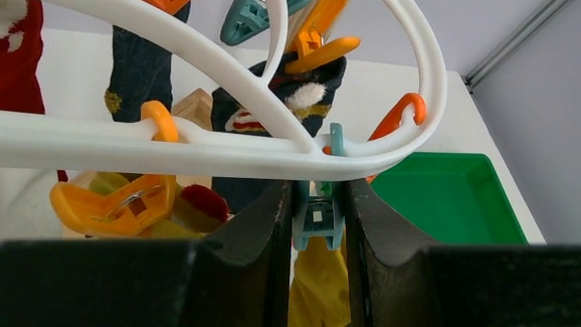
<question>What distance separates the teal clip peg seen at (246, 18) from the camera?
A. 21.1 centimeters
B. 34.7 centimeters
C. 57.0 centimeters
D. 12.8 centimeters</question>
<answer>A.</answer>
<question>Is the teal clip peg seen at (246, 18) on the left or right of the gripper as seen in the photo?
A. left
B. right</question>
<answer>A.</answer>
